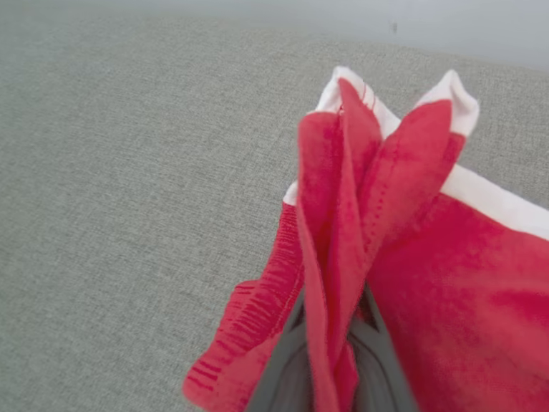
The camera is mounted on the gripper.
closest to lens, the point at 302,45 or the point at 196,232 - the point at 196,232
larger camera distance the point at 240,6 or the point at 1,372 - the point at 240,6
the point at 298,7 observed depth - 16.2 inches
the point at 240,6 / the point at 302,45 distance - 9.9 inches
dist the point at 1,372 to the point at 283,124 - 7.0 inches
